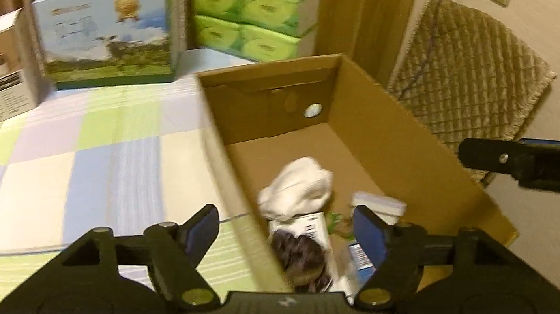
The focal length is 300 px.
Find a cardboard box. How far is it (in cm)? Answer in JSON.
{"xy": [107, 28], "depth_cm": 44.3}
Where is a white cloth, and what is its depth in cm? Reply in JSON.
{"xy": [300, 189], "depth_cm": 31.6}
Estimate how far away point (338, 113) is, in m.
0.466
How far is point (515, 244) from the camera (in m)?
0.628
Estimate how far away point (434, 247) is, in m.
0.083
